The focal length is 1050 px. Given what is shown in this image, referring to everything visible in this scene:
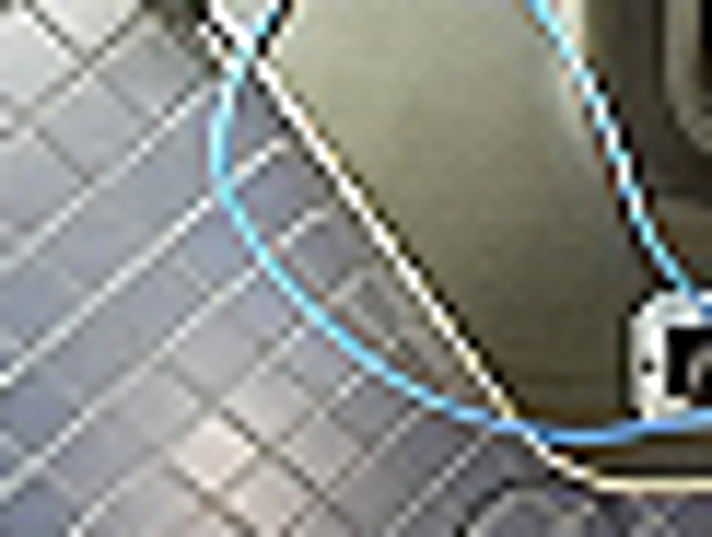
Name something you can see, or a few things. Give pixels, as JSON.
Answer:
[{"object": "blue cable", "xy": [426, 204]}]

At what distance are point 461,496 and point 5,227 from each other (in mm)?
337

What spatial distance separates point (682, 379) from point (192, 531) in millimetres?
428

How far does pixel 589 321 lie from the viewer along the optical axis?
38.1 centimetres

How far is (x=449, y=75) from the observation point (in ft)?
1.19

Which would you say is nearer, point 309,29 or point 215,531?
point 309,29

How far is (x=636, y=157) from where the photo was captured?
1.197 feet

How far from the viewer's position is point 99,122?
2.155 feet

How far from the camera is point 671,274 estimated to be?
350 millimetres

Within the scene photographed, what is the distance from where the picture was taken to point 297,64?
0.36 m

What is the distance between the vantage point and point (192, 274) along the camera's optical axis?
681mm

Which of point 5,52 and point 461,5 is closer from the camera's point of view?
point 461,5

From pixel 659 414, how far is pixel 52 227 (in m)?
0.41

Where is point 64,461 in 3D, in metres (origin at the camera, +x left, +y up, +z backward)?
(0.176, -0.120, -0.702)

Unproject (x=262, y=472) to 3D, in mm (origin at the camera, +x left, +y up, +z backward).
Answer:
(57, -134, -716)

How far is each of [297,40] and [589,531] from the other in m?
0.52

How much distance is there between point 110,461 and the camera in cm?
70.5
